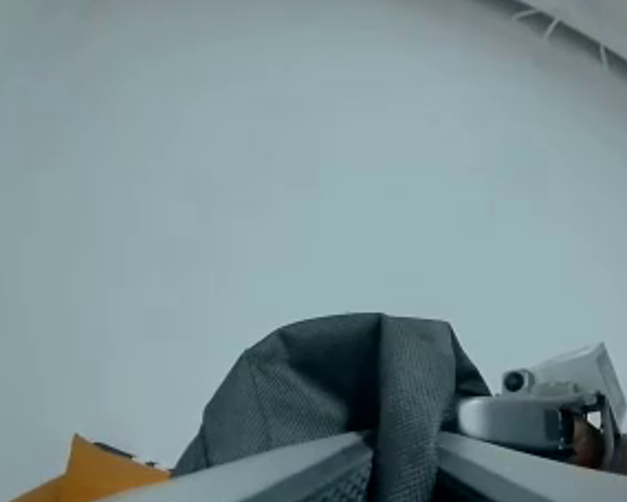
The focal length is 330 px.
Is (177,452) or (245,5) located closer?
(177,452)

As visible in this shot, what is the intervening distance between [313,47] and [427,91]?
1.443 feet

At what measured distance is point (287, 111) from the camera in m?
1.053

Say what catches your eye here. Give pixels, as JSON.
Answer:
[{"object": "backpack", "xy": [313, 382]}]

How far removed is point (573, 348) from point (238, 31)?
5.372 ft

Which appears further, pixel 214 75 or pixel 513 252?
pixel 214 75

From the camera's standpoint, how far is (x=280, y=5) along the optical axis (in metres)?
1.171

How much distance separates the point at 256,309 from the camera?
0.910 meters

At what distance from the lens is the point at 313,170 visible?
1.002 metres

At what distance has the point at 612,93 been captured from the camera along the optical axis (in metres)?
1.098

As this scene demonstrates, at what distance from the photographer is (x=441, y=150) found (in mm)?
1016

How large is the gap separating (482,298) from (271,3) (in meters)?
1.345

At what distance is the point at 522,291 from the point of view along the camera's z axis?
90.2 centimetres

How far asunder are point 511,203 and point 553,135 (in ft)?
1.310

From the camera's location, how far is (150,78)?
109.4 centimetres

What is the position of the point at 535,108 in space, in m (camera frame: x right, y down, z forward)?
(0.841, -0.582, 1.062)

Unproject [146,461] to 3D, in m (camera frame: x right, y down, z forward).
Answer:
(-0.489, 0.565, 0.813)

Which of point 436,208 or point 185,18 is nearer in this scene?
point 436,208
